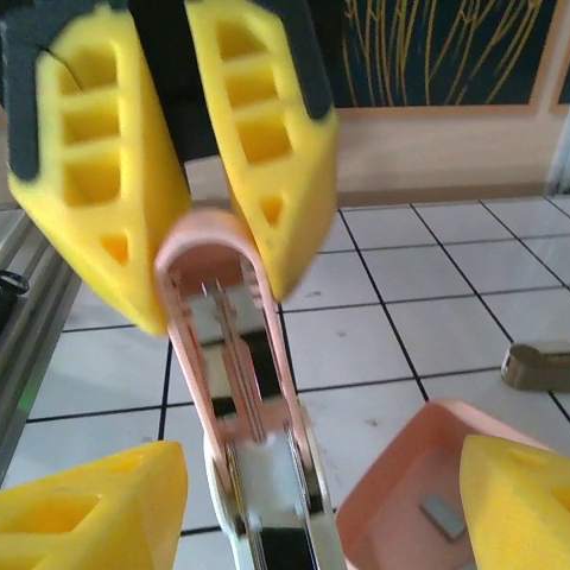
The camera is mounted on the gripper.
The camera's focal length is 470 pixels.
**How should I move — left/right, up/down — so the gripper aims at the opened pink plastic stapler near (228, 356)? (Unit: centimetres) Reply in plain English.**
2.1 cm left and 1.2 cm up in the gripper frame.

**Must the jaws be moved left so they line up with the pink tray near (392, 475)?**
no

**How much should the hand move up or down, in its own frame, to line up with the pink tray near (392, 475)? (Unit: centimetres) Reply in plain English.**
The up/down offset of the pink tray near (392, 475) from the tool axis, in the gripper's frame, is 16.1 cm down.

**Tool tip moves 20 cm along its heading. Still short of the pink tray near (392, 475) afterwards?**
no

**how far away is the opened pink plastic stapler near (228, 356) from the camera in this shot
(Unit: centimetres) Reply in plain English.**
Its depth is about 10.5 cm.

